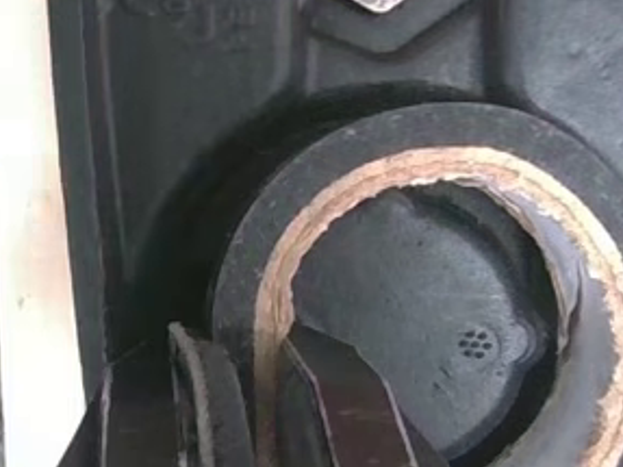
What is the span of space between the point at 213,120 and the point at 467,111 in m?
0.03

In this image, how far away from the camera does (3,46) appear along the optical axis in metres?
0.12

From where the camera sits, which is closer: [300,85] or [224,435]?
[224,435]

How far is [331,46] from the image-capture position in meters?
0.10

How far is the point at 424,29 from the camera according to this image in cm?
10.5

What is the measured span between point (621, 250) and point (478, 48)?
0.03 m

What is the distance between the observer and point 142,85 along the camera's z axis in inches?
4.04

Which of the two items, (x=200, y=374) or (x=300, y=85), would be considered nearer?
(x=200, y=374)

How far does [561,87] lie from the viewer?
101 millimetres

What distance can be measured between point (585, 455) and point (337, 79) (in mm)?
51

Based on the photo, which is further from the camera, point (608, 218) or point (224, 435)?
point (608, 218)

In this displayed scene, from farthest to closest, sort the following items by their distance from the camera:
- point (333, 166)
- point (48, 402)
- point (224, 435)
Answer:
1. point (48, 402)
2. point (333, 166)
3. point (224, 435)

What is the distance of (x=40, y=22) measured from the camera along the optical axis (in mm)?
121

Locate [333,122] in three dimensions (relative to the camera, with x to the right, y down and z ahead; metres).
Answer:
(0.002, -0.013, 0.099)

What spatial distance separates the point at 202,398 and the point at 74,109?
4.3cm

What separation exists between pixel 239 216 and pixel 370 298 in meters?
0.02

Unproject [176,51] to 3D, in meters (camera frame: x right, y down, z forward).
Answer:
(-0.017, -0.022, 0.103)

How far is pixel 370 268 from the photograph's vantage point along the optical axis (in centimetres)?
10.4

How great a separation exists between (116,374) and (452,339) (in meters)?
0.04

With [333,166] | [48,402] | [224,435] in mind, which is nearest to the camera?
[224,435]

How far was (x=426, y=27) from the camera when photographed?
10.5 centimetres

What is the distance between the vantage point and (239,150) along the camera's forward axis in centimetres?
10.4

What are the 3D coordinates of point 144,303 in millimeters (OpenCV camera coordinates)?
(-21, 8, 103)
